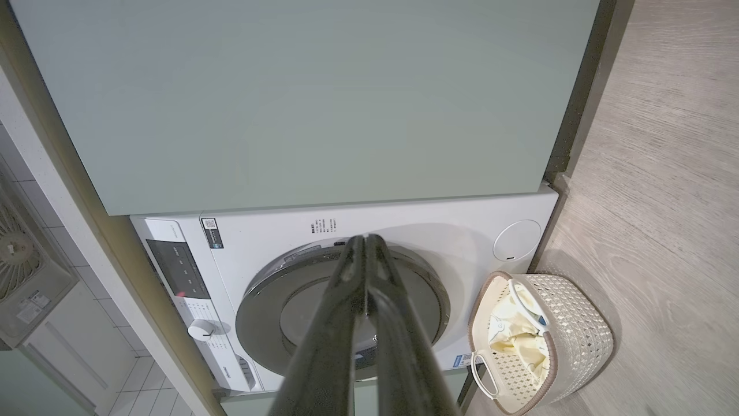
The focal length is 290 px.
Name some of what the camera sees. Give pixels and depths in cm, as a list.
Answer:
- washing machine [439,242]: 58.1 cm
- cream basket [582,335]: 46.1 cm
- white dial [201,330]: 61.9 cm
- pale yellow clothes [514,341]: 56.7 cm

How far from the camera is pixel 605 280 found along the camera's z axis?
0.50 m

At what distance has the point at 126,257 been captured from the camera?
51.3 cm

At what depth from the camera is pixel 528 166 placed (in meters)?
0.52

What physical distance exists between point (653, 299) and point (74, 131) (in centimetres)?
90.2

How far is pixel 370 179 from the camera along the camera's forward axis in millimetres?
486

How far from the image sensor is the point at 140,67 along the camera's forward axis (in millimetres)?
359

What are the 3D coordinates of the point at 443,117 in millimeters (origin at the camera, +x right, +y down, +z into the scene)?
(123, -147, 450)

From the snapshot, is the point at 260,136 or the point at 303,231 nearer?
the point at 260,136

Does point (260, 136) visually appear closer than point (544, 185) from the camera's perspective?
Yes

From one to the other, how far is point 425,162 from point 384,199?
0.313 ft

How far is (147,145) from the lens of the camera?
0.41 meters

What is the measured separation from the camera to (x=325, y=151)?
0.45 meters

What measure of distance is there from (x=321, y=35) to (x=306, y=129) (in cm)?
13.0

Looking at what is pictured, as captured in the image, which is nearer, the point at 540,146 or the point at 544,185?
the point at 540,146

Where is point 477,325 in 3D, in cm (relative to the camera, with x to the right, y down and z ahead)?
(28.5, 30.2, 72.1)

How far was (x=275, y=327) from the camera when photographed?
653 millimetres

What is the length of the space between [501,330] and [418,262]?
219 mm
